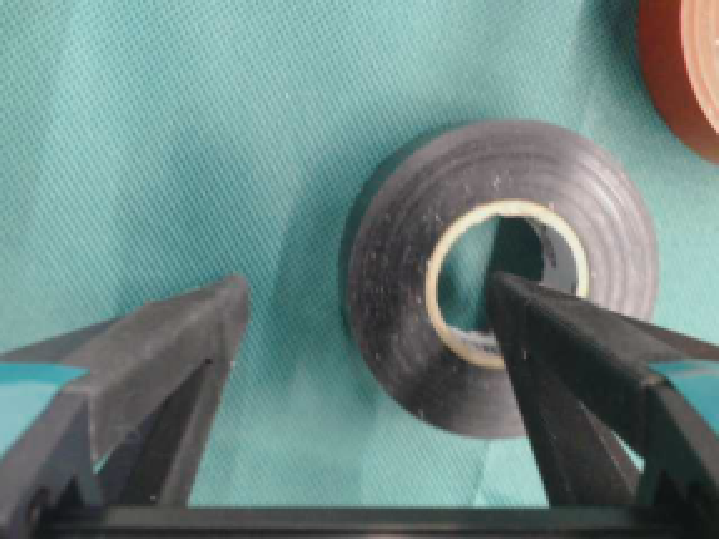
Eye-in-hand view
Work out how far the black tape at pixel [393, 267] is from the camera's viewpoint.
150 millimetres

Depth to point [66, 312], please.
158 millimetres

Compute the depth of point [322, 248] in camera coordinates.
165 millimetres

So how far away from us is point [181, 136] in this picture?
155 millimetres

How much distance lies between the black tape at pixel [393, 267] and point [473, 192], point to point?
23 millimetres

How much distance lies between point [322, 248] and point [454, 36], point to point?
56 millimetres

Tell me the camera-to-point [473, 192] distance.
150 millimetres

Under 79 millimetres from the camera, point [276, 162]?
No

